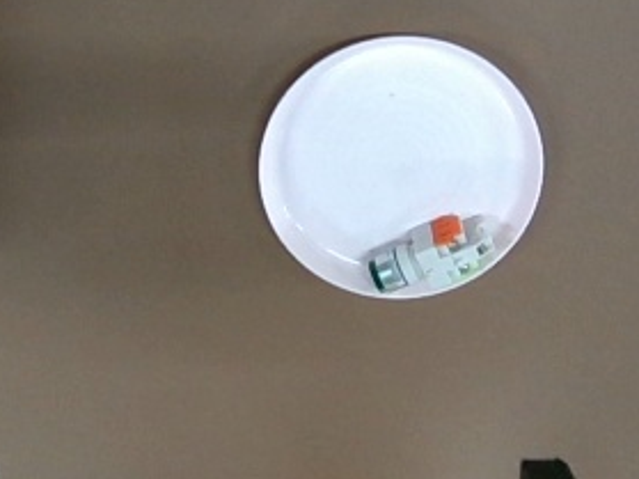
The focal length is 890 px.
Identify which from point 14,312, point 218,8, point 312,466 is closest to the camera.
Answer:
point 218,8

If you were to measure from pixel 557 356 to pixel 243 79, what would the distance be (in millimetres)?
306

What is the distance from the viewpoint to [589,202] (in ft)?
1.979

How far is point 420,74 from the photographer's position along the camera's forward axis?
1.840 ft

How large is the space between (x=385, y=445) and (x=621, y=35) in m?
0.352

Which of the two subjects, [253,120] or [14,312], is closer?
[253,120]

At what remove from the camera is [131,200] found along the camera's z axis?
612 millimetres

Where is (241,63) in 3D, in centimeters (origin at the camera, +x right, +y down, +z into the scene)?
(-5.0, -11.4, 56.5)

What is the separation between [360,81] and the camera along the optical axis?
565mm

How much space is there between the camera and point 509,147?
0.582m

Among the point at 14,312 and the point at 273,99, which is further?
the point at 14,312

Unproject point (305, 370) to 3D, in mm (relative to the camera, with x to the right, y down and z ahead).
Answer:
(-10, 95, 670)

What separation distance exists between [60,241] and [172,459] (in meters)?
0.201

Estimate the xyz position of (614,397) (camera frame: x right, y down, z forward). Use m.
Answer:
(0.221, 0.117, 0.675)

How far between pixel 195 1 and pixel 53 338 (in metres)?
0.277

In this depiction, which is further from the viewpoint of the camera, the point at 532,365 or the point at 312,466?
the point at 312,466

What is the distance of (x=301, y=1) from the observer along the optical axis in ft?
1.791

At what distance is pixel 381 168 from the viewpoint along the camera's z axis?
23.30 inches

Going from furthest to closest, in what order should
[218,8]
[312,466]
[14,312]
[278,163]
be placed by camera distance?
[312,466]
[14,312]
[278,163]
[218,8]

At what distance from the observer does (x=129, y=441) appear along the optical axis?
2.312 ft

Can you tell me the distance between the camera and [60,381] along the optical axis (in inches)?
26.83

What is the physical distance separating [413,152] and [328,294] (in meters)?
0.124

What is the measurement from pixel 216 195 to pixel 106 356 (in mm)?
158
